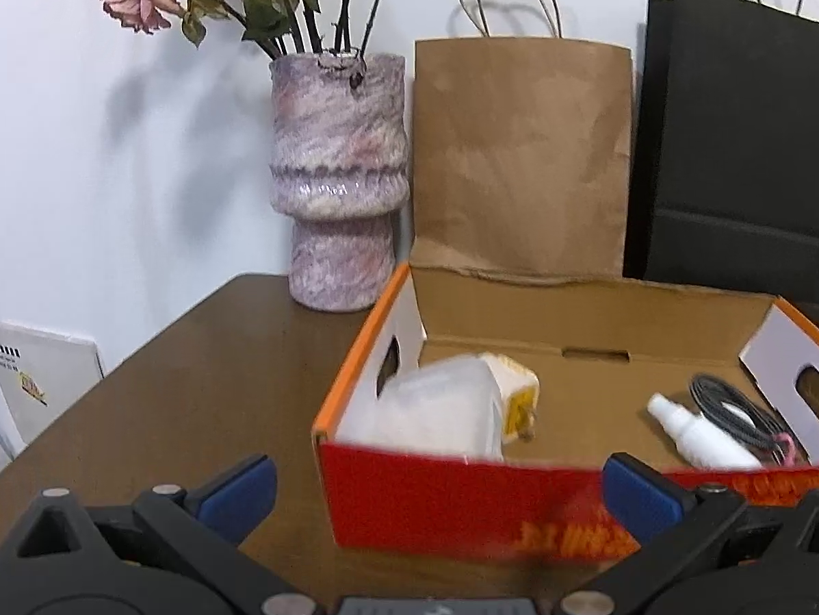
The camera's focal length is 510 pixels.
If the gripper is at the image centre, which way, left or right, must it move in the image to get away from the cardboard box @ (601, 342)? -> left
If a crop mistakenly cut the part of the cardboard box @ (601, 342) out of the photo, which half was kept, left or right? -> left
